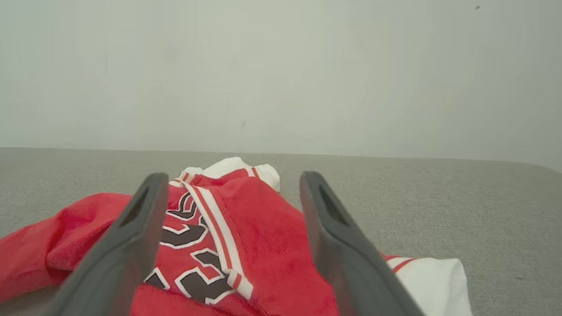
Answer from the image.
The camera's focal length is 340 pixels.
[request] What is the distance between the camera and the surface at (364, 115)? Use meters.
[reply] Looks like 0.618 meters.
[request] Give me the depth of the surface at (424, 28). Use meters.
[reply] The surface at (424, 28) sits about 0.565 meters away.
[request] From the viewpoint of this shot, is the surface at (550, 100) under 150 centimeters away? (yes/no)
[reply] Yes.
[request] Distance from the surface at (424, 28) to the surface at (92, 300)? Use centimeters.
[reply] ~61.6 centimeters
